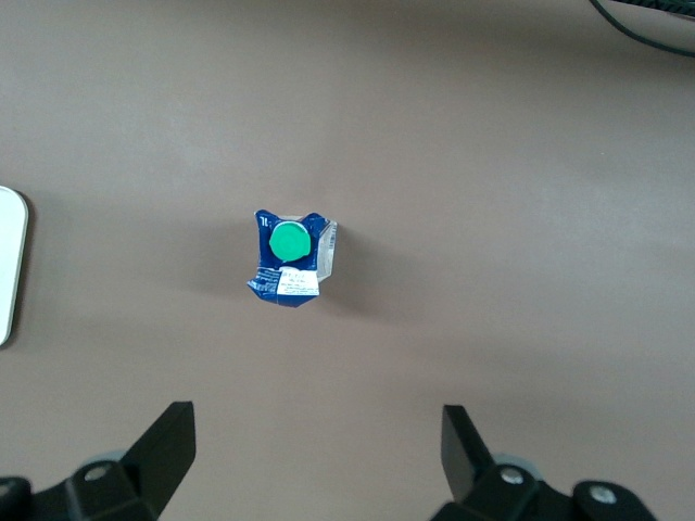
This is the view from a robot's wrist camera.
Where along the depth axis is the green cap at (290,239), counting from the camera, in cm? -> 34.6 cm
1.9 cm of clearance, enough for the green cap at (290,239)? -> No
